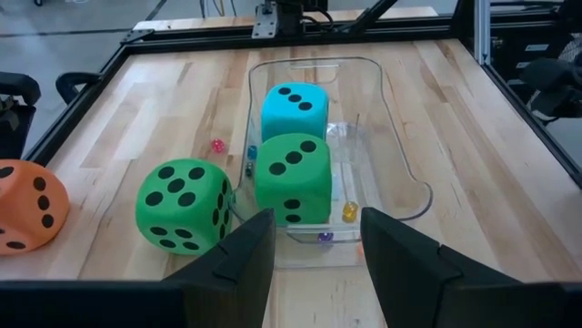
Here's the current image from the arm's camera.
Relative to the end effector, the teal die @ 294,114 falls on the left.
The horizontal offset in the image from the tool tip to the orange die @ 33,192 is 0.29 m left.
The remaining forward travel before the fingers are even with the teal die @ 294,114 is 0.26 m.
Along the tool axis, the orange die @ 33,192 sits beyond the tool tip by 0.19 m.
